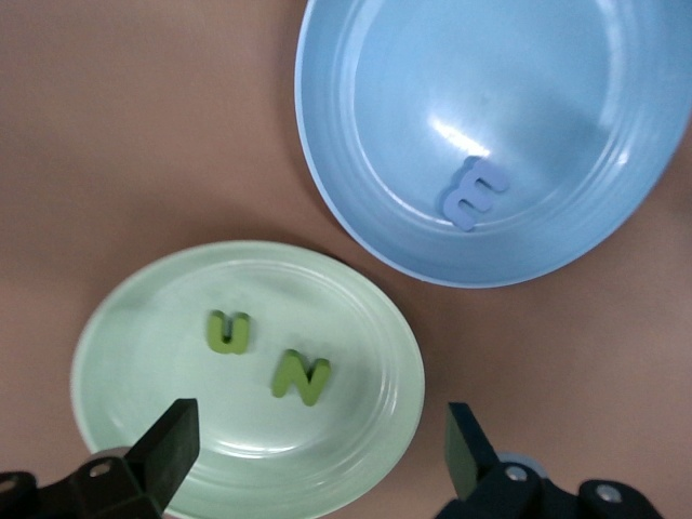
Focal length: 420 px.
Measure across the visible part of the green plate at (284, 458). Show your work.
Physical size ≈ 19.0 cm
Edges: (72, 380), (423, 380)
Size in pixels = 423 − 72 = 351 px
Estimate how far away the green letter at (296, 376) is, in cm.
25.4
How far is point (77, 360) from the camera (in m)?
0.216
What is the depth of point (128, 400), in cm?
24.1
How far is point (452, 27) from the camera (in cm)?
19.5
